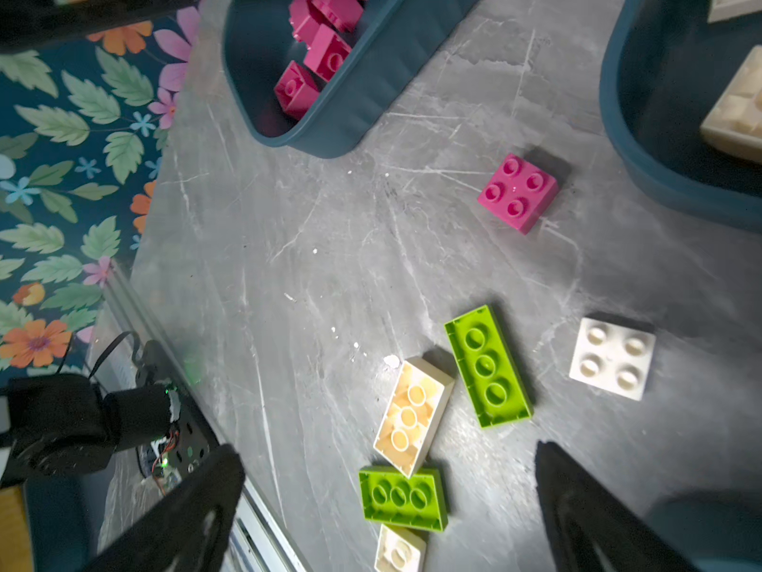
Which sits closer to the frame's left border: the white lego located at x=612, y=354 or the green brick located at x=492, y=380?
the green brick

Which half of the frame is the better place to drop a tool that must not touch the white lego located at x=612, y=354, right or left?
left

